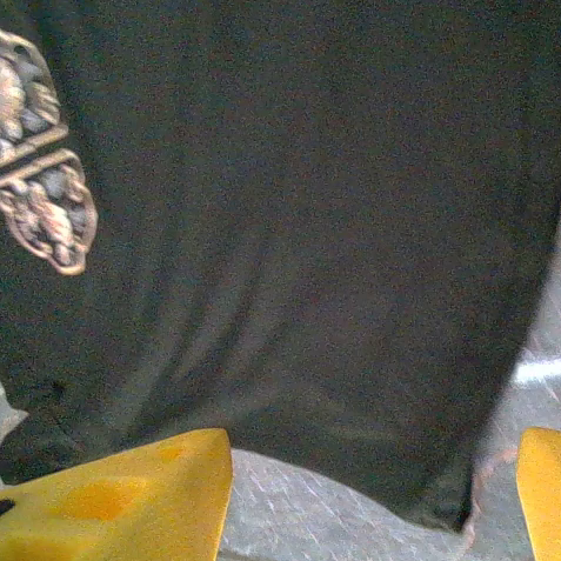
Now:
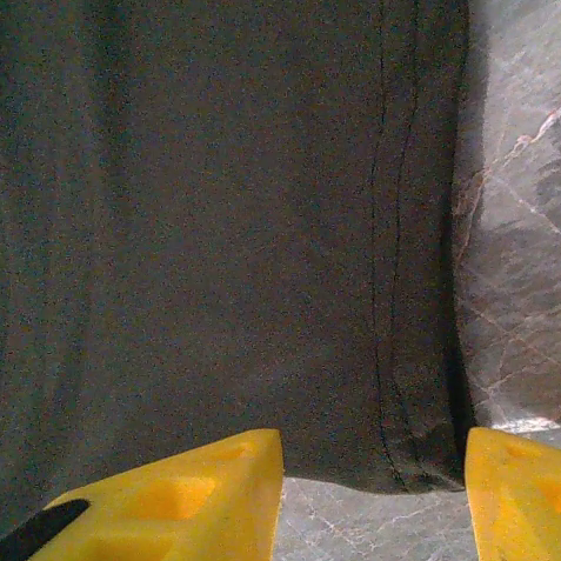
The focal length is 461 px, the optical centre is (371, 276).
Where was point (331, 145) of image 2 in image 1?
out of view
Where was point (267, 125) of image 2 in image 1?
out of view
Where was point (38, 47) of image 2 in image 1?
out of view
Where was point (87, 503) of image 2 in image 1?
on the gripper
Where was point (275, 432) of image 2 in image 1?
on the gripper
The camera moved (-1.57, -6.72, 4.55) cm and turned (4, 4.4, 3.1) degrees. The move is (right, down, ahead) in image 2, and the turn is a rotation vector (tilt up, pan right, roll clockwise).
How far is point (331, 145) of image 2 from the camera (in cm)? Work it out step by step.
In image 1: out of view, so can't triangulate
Depth: about 10.3 cm
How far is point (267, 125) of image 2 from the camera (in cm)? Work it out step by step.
In image 1: out of view, so can't triangulate
Depth: about 10.9 cm
